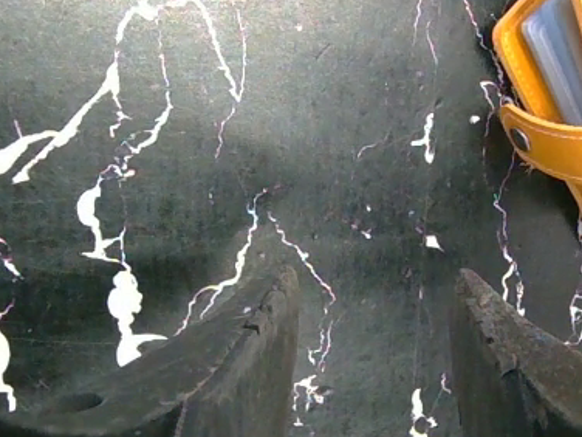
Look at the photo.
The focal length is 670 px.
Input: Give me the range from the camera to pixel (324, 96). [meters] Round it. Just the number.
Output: 0.19
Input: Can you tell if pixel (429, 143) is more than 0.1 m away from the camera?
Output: Yes
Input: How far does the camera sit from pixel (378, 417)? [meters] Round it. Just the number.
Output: 0.23
